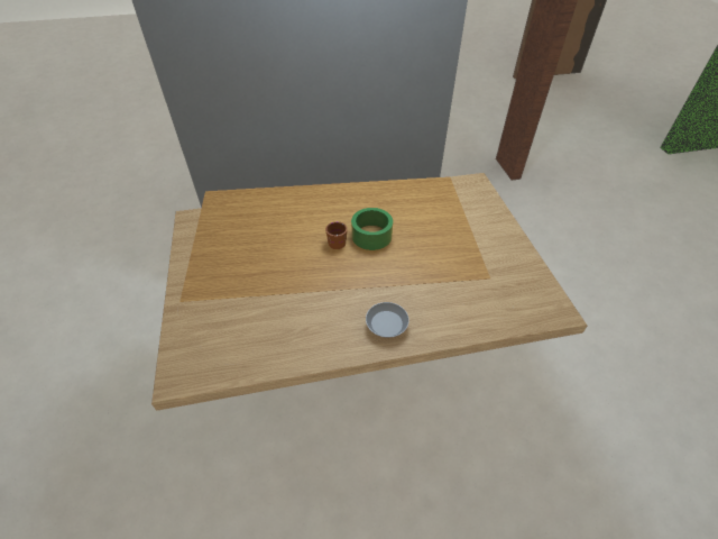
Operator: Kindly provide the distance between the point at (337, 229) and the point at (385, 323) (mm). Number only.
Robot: 276
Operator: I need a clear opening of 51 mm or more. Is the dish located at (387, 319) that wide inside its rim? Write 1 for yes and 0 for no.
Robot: 1
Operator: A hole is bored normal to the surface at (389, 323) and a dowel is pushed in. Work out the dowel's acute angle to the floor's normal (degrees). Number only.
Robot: 0
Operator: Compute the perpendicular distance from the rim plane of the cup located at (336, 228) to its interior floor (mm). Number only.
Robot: 43
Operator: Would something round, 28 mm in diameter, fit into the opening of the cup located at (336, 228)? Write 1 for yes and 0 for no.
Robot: 1
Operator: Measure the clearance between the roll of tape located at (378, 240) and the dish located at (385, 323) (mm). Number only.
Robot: 169
